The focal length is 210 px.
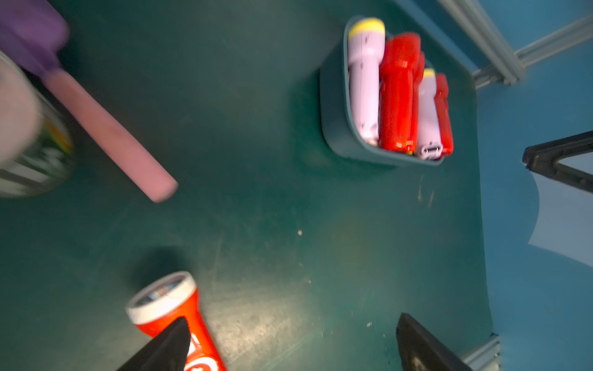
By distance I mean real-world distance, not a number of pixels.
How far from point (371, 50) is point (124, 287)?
0.339m

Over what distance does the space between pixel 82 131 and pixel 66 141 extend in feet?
0.077

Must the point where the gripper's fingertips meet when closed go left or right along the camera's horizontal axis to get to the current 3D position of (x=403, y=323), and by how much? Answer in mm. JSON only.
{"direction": "right", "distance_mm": 48}

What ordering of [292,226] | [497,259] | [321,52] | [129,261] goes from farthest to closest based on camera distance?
[497,259], [321,52], [292,226], [129,261]

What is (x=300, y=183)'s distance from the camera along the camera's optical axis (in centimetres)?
27.8

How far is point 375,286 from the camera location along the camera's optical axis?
1.116ft

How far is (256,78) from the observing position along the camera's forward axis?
25.5cm

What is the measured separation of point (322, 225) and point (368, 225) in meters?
0.097

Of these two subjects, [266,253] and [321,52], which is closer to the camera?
[266,253]

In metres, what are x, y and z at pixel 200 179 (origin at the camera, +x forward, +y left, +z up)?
(0.215, 0.096, 0.017)

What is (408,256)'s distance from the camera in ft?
1.290

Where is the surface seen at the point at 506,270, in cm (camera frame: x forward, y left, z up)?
(55.8, -57.8, -18.3)

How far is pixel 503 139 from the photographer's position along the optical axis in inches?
22.82

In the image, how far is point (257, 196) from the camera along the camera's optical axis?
0.804ft

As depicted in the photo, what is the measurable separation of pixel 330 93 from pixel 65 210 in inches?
10.91

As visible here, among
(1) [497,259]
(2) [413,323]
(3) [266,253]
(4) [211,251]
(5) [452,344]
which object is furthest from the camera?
(1) [497,259]

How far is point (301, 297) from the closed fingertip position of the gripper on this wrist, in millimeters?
185

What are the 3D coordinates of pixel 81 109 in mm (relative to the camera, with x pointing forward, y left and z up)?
(154, 157, 61)

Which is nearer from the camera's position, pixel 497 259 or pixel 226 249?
pixel 226 249

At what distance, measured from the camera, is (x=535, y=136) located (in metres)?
0.543

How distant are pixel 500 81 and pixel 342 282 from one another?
0.741m

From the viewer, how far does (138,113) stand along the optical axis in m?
0.191

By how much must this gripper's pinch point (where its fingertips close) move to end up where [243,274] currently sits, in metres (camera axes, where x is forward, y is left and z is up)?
(0.135, 0.055, -0.030)

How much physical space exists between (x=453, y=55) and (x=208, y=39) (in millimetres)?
651

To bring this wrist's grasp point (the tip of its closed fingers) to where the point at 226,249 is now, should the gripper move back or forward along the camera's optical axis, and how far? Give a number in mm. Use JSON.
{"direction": "forward", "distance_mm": 128}

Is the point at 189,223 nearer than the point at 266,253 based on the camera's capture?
Yes

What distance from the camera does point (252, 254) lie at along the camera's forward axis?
0.237m
